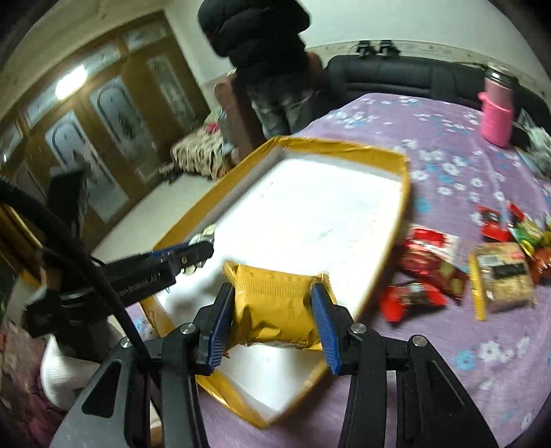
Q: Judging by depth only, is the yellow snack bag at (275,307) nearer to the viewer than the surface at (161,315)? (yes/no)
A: yes
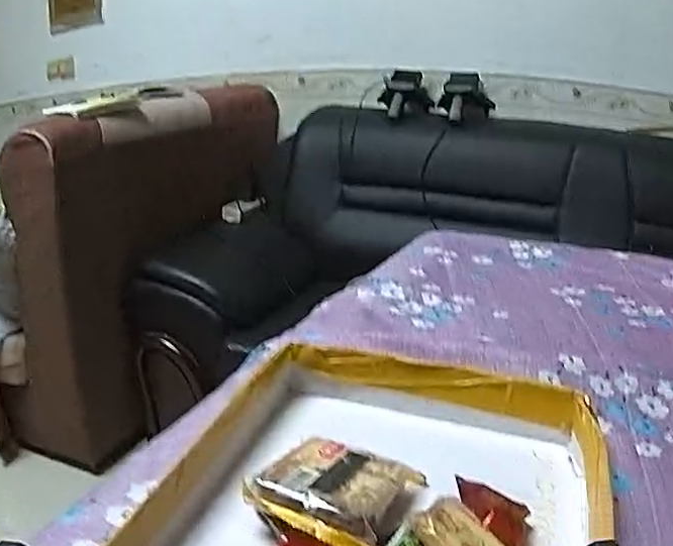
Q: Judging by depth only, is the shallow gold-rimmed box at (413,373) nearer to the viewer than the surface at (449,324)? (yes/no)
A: yes
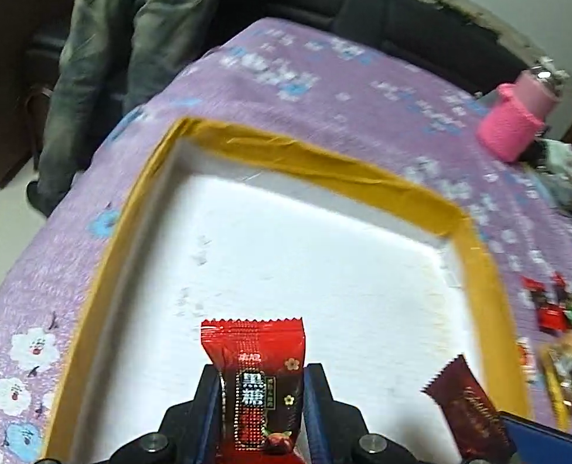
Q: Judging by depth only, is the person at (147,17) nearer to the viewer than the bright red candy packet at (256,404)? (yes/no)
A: no
